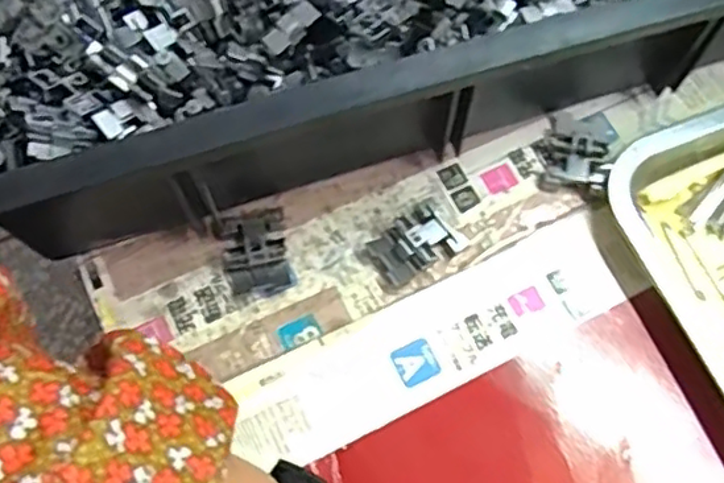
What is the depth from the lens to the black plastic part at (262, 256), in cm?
36.5
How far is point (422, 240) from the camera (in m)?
0.363
